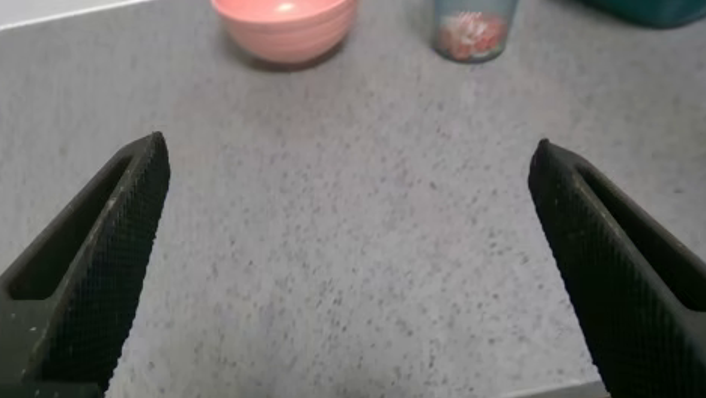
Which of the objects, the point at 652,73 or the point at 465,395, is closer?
the point at 465,395

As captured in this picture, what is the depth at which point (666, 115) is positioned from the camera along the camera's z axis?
0.410 metres

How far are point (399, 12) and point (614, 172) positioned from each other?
28.3 centimetres

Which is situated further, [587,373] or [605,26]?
[605,26]

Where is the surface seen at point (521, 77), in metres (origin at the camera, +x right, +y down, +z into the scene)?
(0.152, -0.111, 0.452)

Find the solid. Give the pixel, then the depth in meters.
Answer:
(473, 35), 0.442 meters

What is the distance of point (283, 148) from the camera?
1.348 ft

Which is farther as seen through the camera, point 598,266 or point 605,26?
point 605,26

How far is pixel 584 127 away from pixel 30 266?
0.415 meters

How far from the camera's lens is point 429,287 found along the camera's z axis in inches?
12.69

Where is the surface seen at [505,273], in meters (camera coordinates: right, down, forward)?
(0.097, 0.047, 0.326)

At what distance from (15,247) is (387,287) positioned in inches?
11.34

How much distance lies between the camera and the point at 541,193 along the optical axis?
11.8 centimetres

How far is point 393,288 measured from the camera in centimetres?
32.3

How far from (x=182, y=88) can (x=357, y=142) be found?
19.9 centimetres

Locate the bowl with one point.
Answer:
(286, 3)

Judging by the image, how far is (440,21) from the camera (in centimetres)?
45.2

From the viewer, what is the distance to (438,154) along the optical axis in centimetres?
39.7

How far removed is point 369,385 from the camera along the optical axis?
0.932 ft
